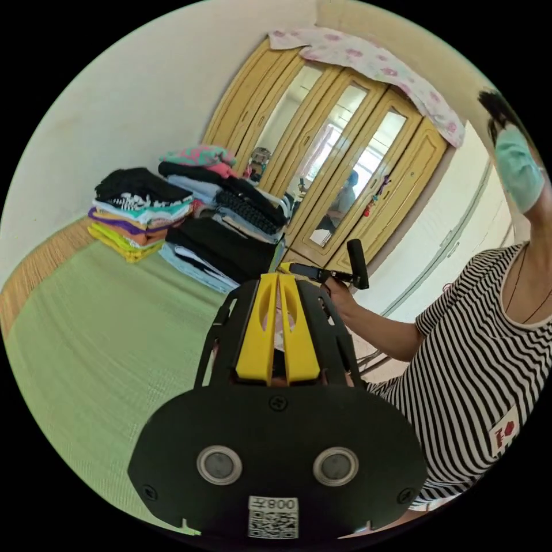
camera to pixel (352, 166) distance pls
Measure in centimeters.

~99.0 cm

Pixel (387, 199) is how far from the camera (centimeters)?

~104.3 cm

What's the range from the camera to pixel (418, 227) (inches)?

~40.4 in

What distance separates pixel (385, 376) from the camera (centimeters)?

~131.6 cm

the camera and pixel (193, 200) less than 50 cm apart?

no

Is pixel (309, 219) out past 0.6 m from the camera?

yes

